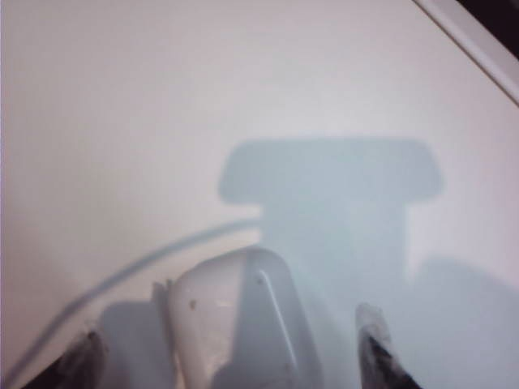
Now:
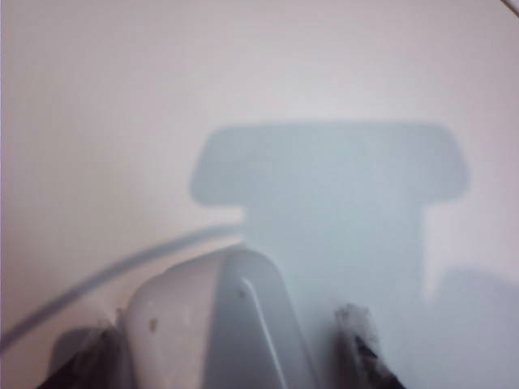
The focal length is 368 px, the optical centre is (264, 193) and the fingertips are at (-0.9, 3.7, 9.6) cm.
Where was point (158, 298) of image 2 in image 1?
[196, 284]
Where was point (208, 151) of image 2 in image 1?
[232, 162]
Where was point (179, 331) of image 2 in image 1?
[213, 309]
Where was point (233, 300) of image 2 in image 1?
[253, 286]
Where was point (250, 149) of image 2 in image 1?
[267, 160]
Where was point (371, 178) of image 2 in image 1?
[364, 187]
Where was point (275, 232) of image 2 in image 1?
[286, 229]
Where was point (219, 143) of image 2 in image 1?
[241, 155]
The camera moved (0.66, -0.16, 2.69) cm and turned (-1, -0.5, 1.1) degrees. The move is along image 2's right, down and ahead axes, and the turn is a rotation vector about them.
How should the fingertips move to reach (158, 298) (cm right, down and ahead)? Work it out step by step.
Match in image 1: (196, 284)
Lens distortion: small
With the camera's turn undone = (196, 284) rotated by (1, 0.5, -1.1) degrees = (201, 278)
Shift in x = 201 - 158 = 43 px
Pixels from centre = 201 - 264 = -63 px
Depth = (focal length * move right - pixels from centre * move ahead) / shift = (368 * 0.66 - (-63) * 2.69) / 43 = (242.88 - (-169.47)) / 43 = 412.35 / 43 = 9.6 cm
Right of the camera = (x - centre x) * depth / focal length = (158 - 264) * 9.6 / 368 = -2.8 cm
Down from the camera = (y - centre y) * depth / focal length = (298 - 193) * 9.6 / 368 = 2.7 cm
Offset = (right, down, depth) - fingertips = (-2.8, 2.7, 9.6) - (-0.9, 3.7, 9.6) = (-1.9, -1.0, 0.0) cm
Would the fingertips close on that exact spot? yes
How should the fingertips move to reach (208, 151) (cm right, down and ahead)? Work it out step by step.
Match in image 1: (232, 162)
Lens distortion: small
With the camera's turn undone = (232, 162) rotated by (1, 0.5, -1.1) degrees = (235, 156)
Shift in x = 235 - 208 = 27 px
Pixels from centre = 235 - 264 = -29 px
Depth = (focal length * move right - pixels from centre * move ahead) / shift = (368 * 0.66 - (-29) * 2.69) / 27 = (242.88 - (-78.01)) / 27 = 320.89 / 27 = 11.9 cm
Right of the camera = (x - centre x) * depth / focal length = (208 - 264) * 11.9 / 368 = -1.8 cm
Down from the camera = (y - centre y) * depth / focal length = (151 - 193) * 11.9 / 368 = -1.4 cm
Offset = (right, down, depth) - fingertips = (-1.8, -1.4, 11.9) - (-0.9, 3.7, 9.6) = (-0.9, -5.1, 2.3) cm
Would the fingertips close on that exact spot? no
